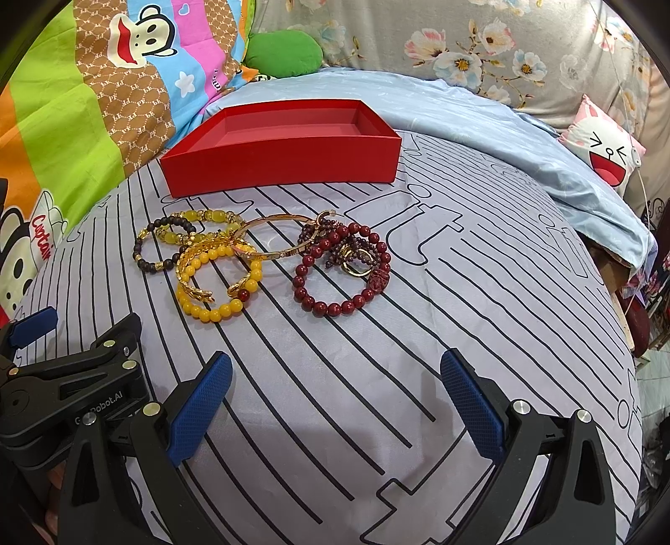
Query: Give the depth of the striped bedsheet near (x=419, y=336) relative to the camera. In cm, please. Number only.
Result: 14.0
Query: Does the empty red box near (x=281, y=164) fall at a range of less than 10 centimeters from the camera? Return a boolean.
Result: False
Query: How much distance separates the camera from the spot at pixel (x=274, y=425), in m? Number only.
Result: 0.107
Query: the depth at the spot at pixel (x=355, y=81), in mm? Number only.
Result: 670
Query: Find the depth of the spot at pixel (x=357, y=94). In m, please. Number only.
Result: 0.483
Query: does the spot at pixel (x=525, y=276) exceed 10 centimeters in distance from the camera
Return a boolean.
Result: True
